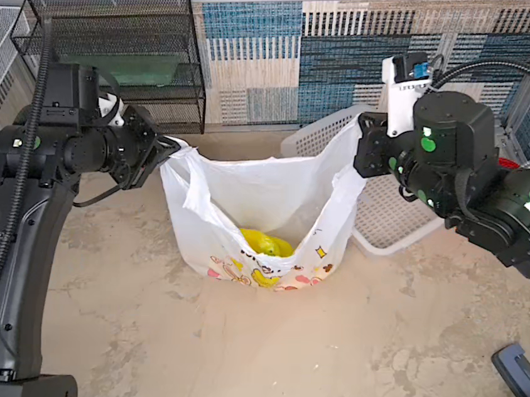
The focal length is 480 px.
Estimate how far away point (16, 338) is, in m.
0.413
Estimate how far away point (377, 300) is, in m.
0.937
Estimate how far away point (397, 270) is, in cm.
97.8
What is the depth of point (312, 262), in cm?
82.8
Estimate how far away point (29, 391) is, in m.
0.401
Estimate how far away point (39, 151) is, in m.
0.463
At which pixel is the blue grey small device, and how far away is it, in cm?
(505, 356), 84.0 cm
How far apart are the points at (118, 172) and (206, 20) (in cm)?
51.7
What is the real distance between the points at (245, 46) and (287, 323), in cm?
61.3
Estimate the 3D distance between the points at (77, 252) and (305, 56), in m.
0.673
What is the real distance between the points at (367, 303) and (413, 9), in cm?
62.9
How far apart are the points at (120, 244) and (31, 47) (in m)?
0.434
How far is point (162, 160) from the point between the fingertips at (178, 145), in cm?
5.9
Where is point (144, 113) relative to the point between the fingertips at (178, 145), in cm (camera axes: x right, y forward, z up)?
-2.9, -8.5, 3.8
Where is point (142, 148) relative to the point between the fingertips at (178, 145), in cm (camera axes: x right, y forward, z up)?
-2.7, -9.8, -1.0
